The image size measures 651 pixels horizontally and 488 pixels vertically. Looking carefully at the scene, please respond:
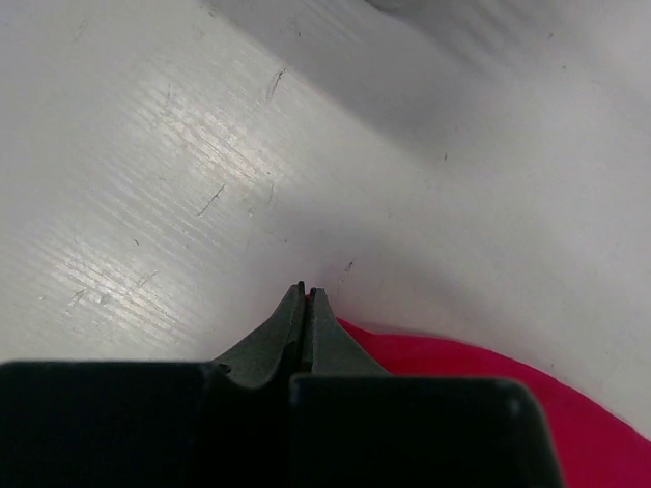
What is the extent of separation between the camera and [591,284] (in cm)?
20.2

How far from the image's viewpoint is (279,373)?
73 mm

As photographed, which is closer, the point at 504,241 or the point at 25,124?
the point at 25,124

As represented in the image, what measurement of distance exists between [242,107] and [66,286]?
0.102 meters

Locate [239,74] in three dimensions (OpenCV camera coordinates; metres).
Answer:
(-0.035, -0.070, 0.167)

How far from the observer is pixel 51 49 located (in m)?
0.155

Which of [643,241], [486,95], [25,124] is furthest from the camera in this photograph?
[643,241]

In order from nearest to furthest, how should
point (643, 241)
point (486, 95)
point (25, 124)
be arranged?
1. point (25, 124)
2. point (486, 95)
3. point (643, 241)

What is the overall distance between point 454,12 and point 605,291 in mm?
155

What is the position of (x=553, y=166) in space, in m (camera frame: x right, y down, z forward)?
(0.109, -0.037, 0.193)

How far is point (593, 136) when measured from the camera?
195 millimetres

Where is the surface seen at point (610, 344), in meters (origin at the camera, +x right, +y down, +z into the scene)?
(0.147, 0.052, 0.207)

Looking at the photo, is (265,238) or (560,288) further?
(560,288)

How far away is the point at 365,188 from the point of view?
0.588ft

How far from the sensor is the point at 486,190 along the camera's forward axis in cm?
18.9

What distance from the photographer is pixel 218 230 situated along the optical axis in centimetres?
17.1

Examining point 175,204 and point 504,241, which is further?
point 504,241

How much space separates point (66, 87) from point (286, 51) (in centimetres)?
8.8

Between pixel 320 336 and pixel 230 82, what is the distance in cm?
11.9

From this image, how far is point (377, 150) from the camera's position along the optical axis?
0.179 m

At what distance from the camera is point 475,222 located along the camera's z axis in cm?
18.9

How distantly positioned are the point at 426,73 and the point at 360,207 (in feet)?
0.219

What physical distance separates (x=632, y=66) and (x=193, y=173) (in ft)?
0.701
